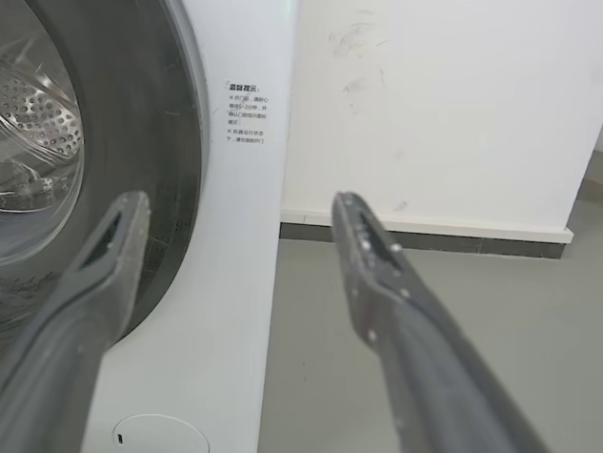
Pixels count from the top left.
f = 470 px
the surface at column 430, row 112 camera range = 0.967 meters
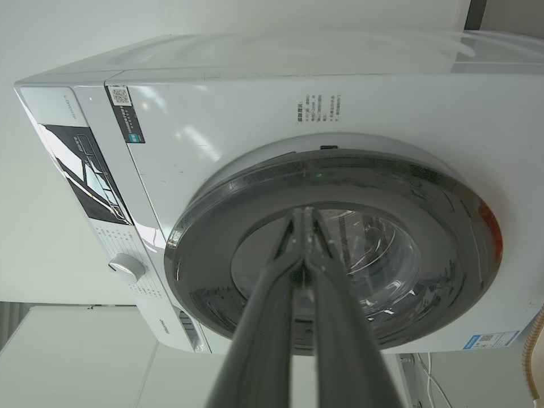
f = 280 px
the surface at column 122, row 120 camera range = 0.330 meters
